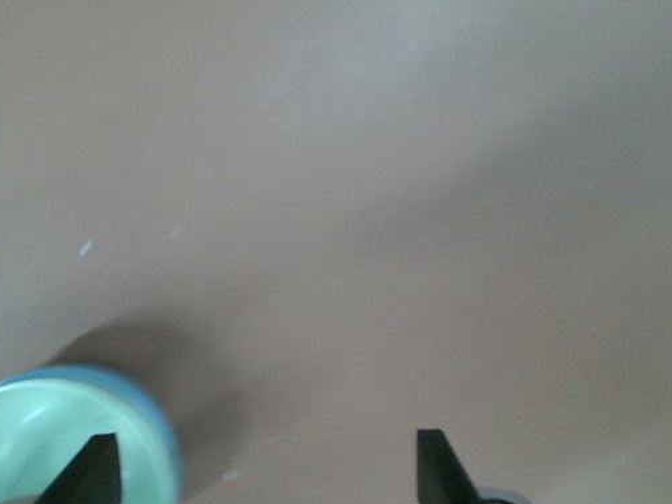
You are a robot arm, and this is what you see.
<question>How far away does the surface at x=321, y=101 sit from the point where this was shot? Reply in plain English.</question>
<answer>Its depth is about 32.5 centimeters.</answer>
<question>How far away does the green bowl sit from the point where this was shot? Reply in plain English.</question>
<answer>About 28.9 centimeters.</answer>
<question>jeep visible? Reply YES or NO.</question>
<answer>NO</answer>
